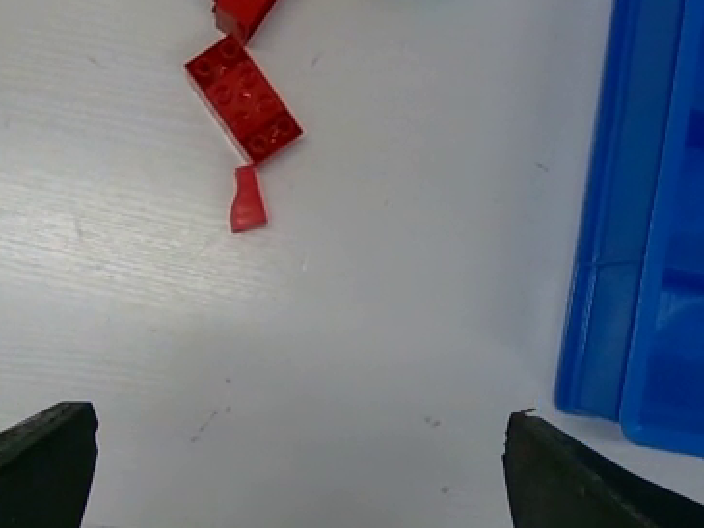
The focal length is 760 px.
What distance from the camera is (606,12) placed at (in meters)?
0.463

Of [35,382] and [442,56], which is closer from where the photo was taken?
[35,382]

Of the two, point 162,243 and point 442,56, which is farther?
point 442,56

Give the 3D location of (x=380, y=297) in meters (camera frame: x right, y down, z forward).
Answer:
(0.016, 0.020, 0.428)

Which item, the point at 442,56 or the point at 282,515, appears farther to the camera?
the point at 442,56

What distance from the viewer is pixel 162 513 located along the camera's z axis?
399 millimetres

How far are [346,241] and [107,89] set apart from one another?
151mm

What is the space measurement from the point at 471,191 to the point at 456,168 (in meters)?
0.016

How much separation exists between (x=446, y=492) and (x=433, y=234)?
0.149 m

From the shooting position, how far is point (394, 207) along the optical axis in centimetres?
43.3

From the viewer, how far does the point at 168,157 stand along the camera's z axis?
1.350ft

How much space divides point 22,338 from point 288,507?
171mm

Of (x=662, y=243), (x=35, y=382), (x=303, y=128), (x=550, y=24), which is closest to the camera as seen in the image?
(x=662, y=243)

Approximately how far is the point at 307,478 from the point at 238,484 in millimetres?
39

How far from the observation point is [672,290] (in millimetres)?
455

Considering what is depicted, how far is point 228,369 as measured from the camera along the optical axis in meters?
0.411

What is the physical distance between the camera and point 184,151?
41.3 cm

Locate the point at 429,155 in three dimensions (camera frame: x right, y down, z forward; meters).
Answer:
(0.043, -0.060, 0.438)

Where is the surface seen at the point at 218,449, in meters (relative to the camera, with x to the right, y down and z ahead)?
(-0.073, 0.102, 0.407)

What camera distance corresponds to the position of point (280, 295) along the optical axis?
1.371 feet

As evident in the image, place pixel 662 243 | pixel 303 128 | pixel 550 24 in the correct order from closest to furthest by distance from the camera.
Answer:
pixel 662 243
pixel 303 128
pixel 550 24

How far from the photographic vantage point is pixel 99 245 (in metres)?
0.402

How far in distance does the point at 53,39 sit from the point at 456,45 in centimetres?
22.0
